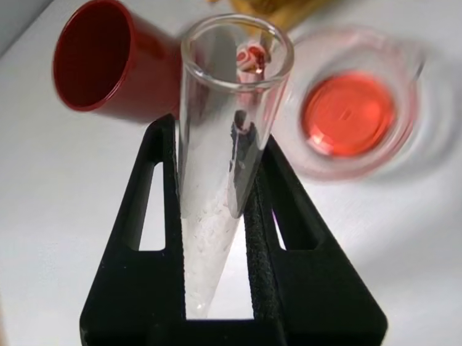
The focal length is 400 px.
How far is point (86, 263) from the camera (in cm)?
37.7
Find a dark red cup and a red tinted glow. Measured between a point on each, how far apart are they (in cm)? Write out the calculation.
Dark red cup: at (139, 68), depth ~ 26.3 cm
Red tinted glow: at (350, 106), depth ~ 25.5 cm
Offset in the image plane ~ 13.9 cm
Depth offset = 26.3 - 25.5 = 0.8 cm
Straight-line distance = sqrt(offset in the image plane**2 + depth offset**2) = sqrt(13.9**2 + 0.8**2) = 13.9 cm
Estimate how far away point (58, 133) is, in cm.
43.0
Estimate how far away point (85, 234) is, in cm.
38.3
